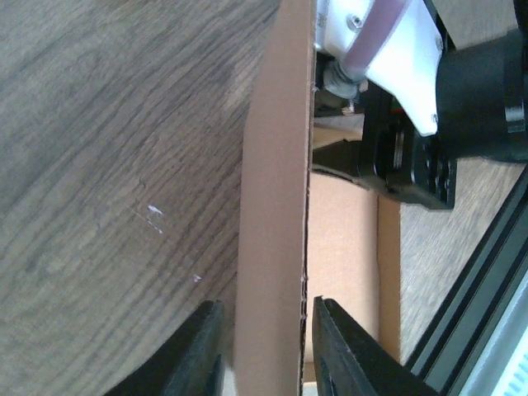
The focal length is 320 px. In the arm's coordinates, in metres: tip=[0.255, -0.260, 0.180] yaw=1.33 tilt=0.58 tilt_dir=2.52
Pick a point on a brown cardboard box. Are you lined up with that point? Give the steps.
Brown cardboard box: at (322, 251)
Where the gripper would land: (220, 264)
Error right in the picture ≈ 0.088 m
Error up in the picture ≈ 0.008 m
Picture right, in the arm's axes = (cos(yaw), sin(yaw)) = (cos(1.33), sin(1.33)) = (0.238, 0.971)
Picture up, in the arm's axes = (-sin(yaw), cos(yaw)) = (-0.971, 0.238)
Move = error right · picture right + error up · picture up = 0.088 · (0.238, 0.971) + 0.008 · (-0.971, 0.238) = (0.013, 0.087) m
New position = tip + move = (0.255, -0.260) + (0.013, 0.087) = (0.268, -0.173) m
Distance to move = √(0.013² + 0.087²) = 0.088 m
Lined up (within 0.02 m)? 0.088 ≥ 0.02, so no
